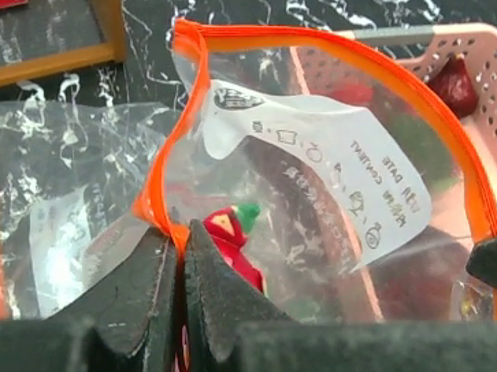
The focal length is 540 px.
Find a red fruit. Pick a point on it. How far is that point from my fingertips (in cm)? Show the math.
Where the fingertips would meet: pixel (180, 228), depth ≈ 14.9 cm
Red fruit: pixel (451, 84), depth ≈ 51.7 cm
Ahead = object depth - fingertip depth = 51.7 - 14.9 = 36.8 cm
Right of the fingertips ≈ 25.8 cm
Down from the fingertips ≈ -9.2 cm
Straight-line distance = sqrt(ahead^2 + right^2 + down^2) = sqrt(36.8^2 + 25.8^2 + (-9.2)^2) = 45.9 cm
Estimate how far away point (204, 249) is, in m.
0.113
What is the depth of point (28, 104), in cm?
54.6
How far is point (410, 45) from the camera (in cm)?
55.0
